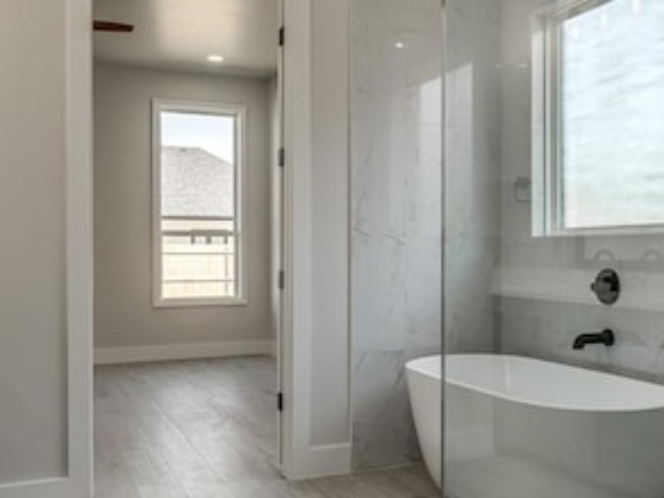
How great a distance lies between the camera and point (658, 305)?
2321 millimetres

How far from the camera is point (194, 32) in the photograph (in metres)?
6.44

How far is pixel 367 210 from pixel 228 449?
1.52m

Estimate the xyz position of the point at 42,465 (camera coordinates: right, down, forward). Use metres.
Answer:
(-1.18, 0.89, 3.17)

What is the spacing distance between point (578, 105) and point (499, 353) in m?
0.86

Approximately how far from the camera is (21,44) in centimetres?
319

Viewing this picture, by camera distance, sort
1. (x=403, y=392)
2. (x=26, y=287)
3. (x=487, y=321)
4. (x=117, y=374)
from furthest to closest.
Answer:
(x=117, y=374), (x=403, y=392), (x=26, y=287), (x=487, y=321)

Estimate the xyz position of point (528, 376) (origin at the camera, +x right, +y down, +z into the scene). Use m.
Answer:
(0.59, 0.38, 2.24)

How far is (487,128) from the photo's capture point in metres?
2.42

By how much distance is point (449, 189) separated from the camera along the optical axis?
8.15ft

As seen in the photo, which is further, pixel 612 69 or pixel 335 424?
pixel 335 424

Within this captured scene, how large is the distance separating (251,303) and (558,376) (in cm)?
589

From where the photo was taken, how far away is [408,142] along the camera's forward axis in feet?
12.4

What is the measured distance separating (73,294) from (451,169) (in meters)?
1.66

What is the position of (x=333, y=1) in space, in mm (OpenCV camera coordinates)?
(15, -1168, 3711)

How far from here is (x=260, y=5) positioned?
5705mm

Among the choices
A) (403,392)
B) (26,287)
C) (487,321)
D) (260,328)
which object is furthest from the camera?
(260,328)

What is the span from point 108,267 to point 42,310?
429 centimetres

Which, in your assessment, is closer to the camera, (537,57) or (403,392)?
(537,57)

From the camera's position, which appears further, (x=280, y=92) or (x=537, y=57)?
(x=280, y=92)

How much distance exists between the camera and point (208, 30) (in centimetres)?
637

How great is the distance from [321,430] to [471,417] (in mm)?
1520

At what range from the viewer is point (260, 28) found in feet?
20.6
